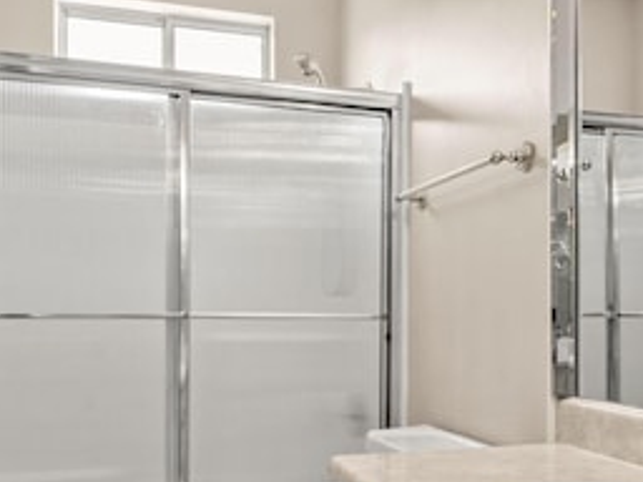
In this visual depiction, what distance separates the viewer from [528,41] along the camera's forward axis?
1.73 meters

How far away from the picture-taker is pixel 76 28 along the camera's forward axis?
3.46 metres

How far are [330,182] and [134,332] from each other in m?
0.84

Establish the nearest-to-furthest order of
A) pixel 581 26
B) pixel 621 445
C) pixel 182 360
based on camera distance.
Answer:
pixel 621 445, pixel 581 26, pixel 182 360

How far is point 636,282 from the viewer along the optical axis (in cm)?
140

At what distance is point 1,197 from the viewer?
2.16 meters

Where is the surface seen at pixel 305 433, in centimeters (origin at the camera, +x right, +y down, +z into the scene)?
(-5, 68, 236)

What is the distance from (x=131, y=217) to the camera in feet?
7.47

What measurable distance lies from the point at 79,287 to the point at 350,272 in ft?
2.97

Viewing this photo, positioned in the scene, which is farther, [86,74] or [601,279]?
[86,74]

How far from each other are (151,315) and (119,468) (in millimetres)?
499

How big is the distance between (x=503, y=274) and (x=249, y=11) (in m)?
2.24

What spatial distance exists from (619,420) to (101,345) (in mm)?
1556

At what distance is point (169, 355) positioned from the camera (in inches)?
88.8

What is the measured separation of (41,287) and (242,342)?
25.5 inches

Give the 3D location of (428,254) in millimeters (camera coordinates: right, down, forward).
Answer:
(358, 58, 2319)

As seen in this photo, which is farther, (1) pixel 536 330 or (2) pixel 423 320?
(2) pixel 423 320

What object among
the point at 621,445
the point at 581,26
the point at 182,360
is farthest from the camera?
the point at 182,360

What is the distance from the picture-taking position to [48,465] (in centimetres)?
210

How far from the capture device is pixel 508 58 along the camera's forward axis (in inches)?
71.6

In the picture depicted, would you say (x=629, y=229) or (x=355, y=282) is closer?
(x=629, y=229)

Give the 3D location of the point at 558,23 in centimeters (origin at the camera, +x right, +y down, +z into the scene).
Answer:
(53, -47, 161)

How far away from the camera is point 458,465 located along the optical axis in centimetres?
123
